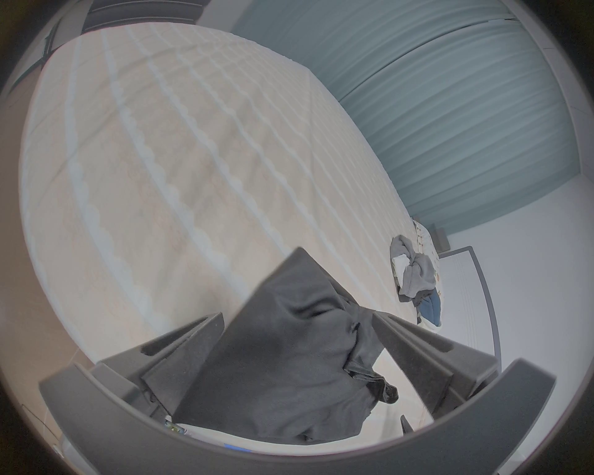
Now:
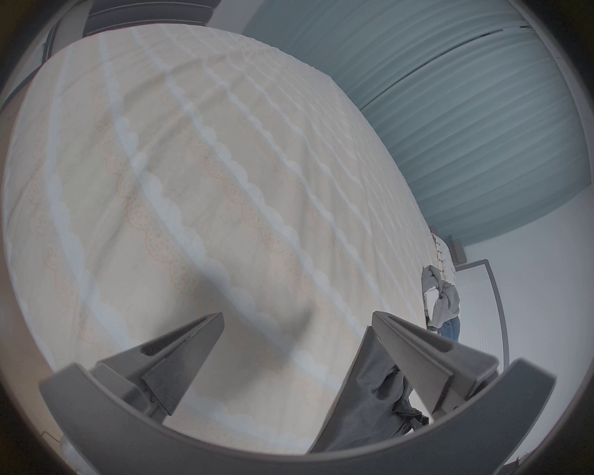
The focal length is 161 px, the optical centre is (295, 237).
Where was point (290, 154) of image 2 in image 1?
[230, 106]
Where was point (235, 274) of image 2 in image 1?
[158, 158]
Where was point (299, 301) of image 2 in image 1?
[205, 189]
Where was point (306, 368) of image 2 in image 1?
[199, 247]
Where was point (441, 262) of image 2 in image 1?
[422, 245]
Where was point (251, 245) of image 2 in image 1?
[176, 146]
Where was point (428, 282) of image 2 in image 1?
[397, 249]
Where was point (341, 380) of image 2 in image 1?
[247, 286]
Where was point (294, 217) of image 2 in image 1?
[218, 139]
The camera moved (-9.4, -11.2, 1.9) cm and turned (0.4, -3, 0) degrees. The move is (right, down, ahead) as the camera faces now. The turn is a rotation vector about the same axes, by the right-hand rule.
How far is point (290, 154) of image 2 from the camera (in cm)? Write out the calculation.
In image 1: (230, 106)
Lens distortion: too large to triangulate
Estimated depth ≈ 20.5 cm
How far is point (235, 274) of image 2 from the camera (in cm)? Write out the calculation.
In image 1: (158, 158)
Lens distortion: too large to triangulate
Estimated depth ≈ 11.6 cm
